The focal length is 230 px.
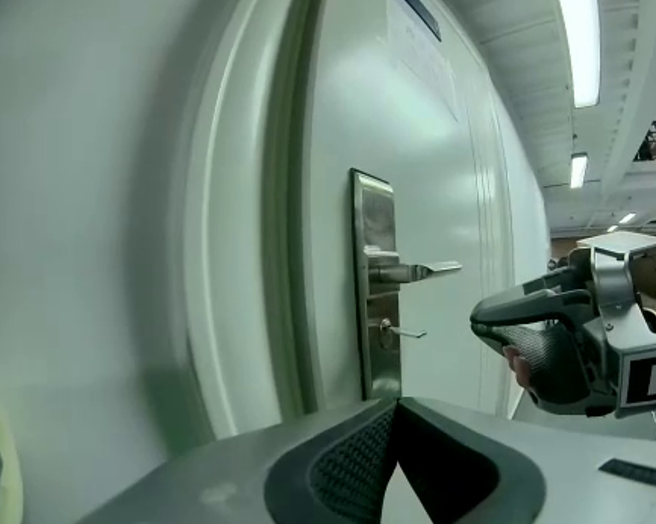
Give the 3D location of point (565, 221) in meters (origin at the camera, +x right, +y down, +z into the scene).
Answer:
(4.542, -0.969, 2.957)

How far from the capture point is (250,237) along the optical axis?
0.693ft

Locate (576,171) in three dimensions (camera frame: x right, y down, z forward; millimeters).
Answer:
(2718, -1177, 1580)

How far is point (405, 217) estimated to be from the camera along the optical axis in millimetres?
330

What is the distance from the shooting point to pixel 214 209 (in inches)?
7.65

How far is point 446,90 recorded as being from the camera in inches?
18.90

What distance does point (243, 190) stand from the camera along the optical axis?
210 millimetres

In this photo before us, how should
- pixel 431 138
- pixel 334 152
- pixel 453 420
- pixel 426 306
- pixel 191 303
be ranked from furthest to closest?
pixel 431 138 > pixel 426 306 > pixel 334 152 > pixel 191 303 > pixel 453 420

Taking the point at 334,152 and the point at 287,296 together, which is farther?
the point at 334,152

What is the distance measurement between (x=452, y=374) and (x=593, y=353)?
39.0 cm

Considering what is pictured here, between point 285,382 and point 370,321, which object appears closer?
point 285,382

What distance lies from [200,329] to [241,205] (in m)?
0.110

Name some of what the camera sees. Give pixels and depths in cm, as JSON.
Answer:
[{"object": "key", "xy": [393, 332], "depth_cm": 27.8}]

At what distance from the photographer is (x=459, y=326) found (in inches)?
17.13

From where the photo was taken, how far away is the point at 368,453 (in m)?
0.072

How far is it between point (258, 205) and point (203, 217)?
5.0cm

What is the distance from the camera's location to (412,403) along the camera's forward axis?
0.082m
